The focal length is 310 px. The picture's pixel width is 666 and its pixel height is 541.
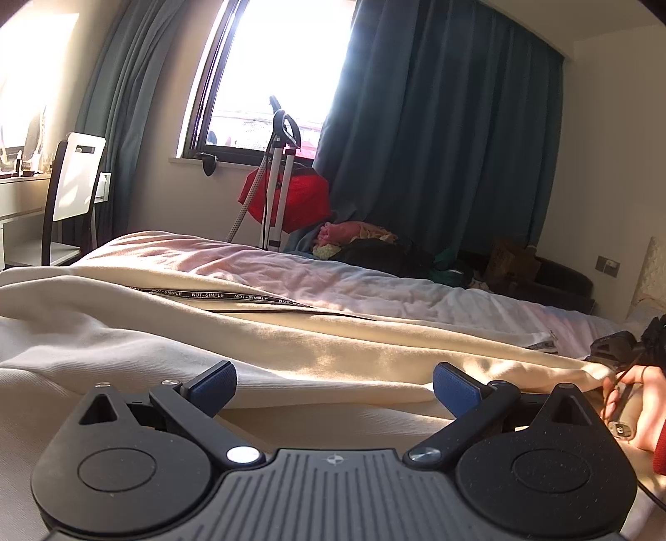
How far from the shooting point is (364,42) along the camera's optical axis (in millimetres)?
1329

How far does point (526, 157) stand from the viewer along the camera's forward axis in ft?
5.350

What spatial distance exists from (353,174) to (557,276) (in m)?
1.343

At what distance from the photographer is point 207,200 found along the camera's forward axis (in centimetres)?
157.2

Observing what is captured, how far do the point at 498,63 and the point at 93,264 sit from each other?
2284mm

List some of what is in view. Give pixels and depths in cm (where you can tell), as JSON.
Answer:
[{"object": "black lettered zipper tape", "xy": [224, 296]}, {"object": "chair", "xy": [70, 187]}, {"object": "cream garment", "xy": [291, 333]}, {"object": "bed", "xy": [416, 291], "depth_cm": 61.8}, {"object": "garment steamer", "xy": [278, 175], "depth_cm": 108.9}]

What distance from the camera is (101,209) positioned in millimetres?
1346

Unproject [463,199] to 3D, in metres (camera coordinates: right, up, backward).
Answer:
(0.749, 0.534, -1.677)

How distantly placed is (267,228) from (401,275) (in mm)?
542

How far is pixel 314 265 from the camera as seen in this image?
630mm

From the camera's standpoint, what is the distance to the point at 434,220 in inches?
67.08

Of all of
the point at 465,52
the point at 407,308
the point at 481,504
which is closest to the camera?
the point at 481,504

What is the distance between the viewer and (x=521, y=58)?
1.374m

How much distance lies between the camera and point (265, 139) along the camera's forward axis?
164.4 cm

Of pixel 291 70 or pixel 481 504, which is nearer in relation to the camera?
pixel 481 504

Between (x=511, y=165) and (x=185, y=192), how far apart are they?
1.987m

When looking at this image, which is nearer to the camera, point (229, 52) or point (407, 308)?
point (407, 308)

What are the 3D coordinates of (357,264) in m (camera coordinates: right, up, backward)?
(0.083, 0.097, -1.189)
